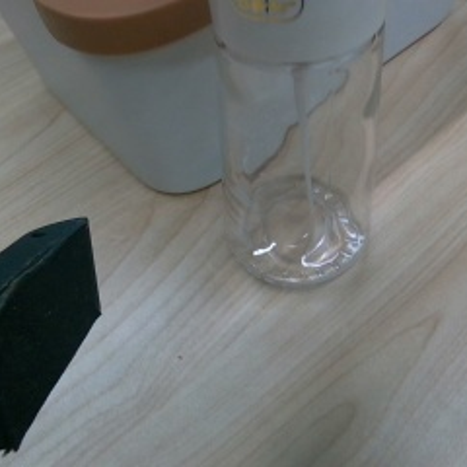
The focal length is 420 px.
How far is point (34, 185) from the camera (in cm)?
22.3
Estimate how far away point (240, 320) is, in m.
0.174
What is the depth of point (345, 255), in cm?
18.5
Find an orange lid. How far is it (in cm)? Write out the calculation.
Pixel: (102, 26)
Edges: (47, 27), (201, 27)
Span in pixels = 201 - 47 = 154 px
True span ≈ 4.9 cm
Distance = focal length * true span / span in pixels = 420 * 4.9 / 154 = 13.4 cm
